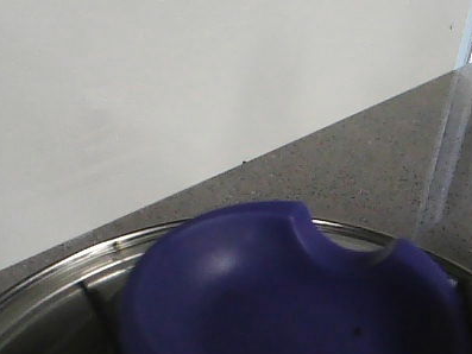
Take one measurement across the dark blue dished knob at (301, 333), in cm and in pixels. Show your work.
Real size ≈ 5.2 cm
Opposite edges: (120, 333), (466, 333)
Size in the image = 466 - 120 = 346 px
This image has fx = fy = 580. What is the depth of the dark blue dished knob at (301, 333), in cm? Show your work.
Depth = focal length * real size / size in the image = 580 * 5.2 / 346 = 8.7 cm
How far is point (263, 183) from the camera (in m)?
0.519
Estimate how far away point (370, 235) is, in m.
0.197
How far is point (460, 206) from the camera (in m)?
0.522
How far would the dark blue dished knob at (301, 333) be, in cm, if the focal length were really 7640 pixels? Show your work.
Depth = focal length * real size / size in the image = 7640 * 5.2 / 346 = 114.8 cm
